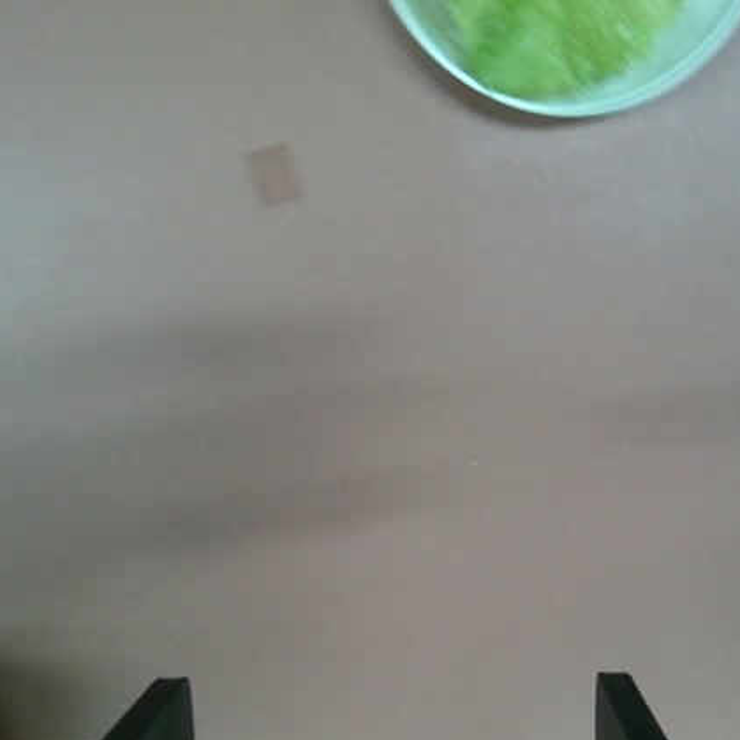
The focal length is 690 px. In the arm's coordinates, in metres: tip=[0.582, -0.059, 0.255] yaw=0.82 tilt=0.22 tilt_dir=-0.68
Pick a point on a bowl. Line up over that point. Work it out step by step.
Bowl: pixel (703, 27)
Where the gripper would land: (415, 403)
Error right in the image: about 0.150 m
Error up in the image: about 0.196 m
Image right, in the arm's axes = (cos(yaw), sin(yaw)) = (cos(0.82), sin(0.82)) = (0.682, 0.731)
Image up, in the arm's axes = (-sin(yaw), cos(yaw)) = (-0.731, 0.682)
Move = error right * image right + error up * image up = 0.150 * (0.682, 0.731) + 0.196 * (-0.731, 0.682) = (-0.041, 0.243) m
Goal = tip + move = (0.582, -0.059) + (-0.041, 0.243) = (0.541, 0.184) m
Distance to move = sqrt((-0.041)^2 + 0.243^2) = 0.246 m
Lined up before the move (within 0.02 m)? 0.246 >= 0.02, so no
